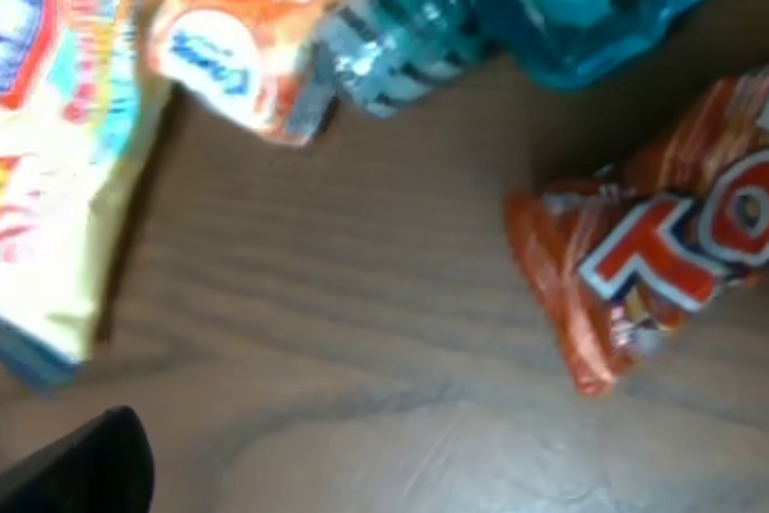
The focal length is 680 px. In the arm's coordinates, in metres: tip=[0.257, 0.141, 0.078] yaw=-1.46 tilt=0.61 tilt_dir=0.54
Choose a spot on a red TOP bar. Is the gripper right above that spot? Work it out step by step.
Red TOP bar: at (761, 183)
Spot straight below the gripper: (567, 373)
Error right in the picture ≈ 0.046 m
Error up in the picture ≈ 0.045 m
Picture right, in the arm's axes = (cos(yaw), sin(yaw)) = (cos(-1.46), sin(-1.46)) = (0.111, -0.994)
Picture up, in the arm's axes = (-sin(yaw), cos(yaw)) = (0.994, 0.111)
Move = error right * picture right + error up * picture up = 0.046 * (0.111, -0.994) + 0.045 * (0.994, 0.111) = (0.050, -0.041) m
Goal = tip + move = (0.257, 0.141) + (0.050, -0.041) = (0.307, 0.100) m
Distance to move = sqrt(0.050^2 + (-0.041)^2) = 0.065 m
Lined up (within 0.02 m)? 0.065 >= 0.02, so no
